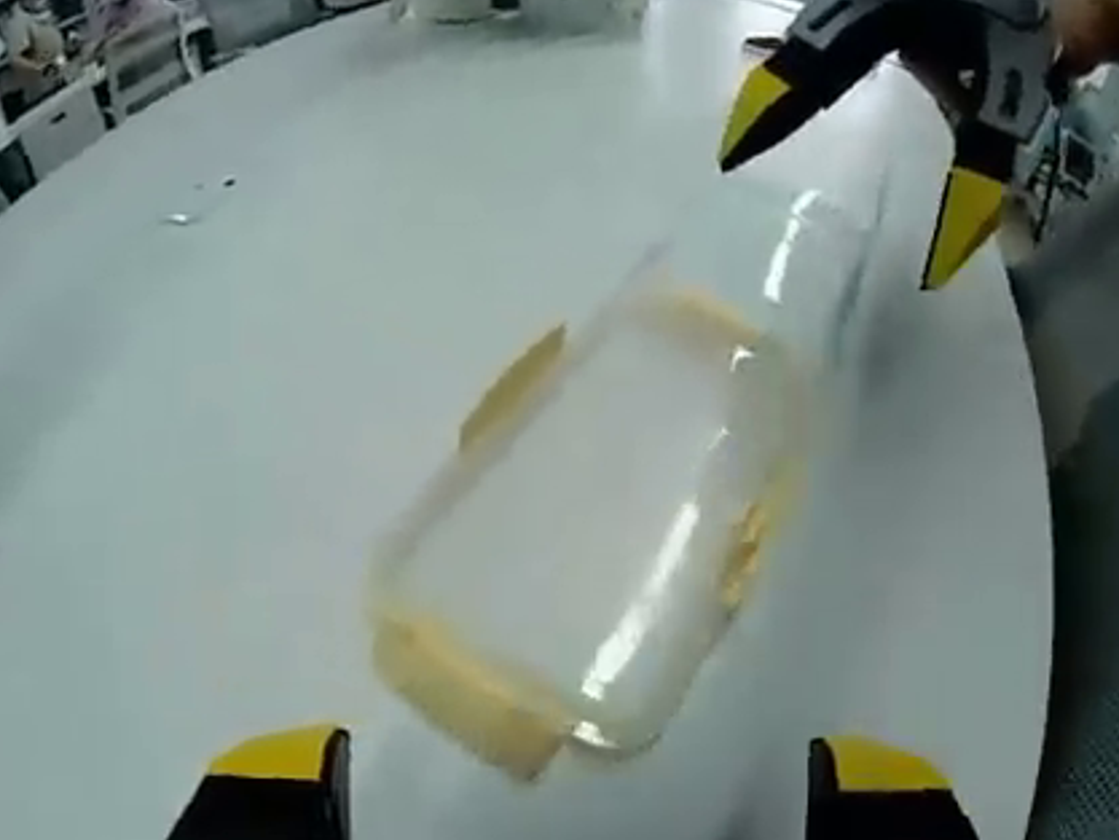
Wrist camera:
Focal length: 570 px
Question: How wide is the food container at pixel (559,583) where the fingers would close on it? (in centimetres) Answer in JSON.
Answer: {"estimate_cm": 11.2}

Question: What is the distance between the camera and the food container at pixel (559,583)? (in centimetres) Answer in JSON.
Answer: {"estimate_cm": 18.7}

